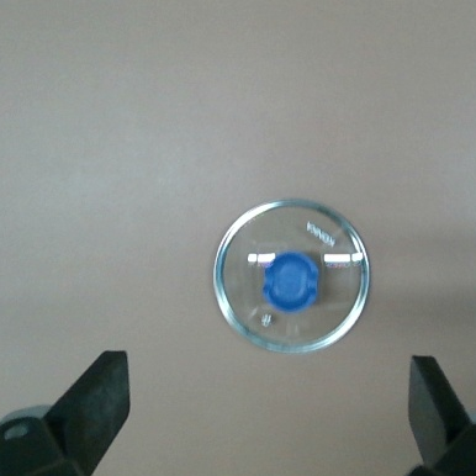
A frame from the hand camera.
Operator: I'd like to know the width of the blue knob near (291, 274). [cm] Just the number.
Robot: 5.3
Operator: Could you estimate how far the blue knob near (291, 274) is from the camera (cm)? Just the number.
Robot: 47.9
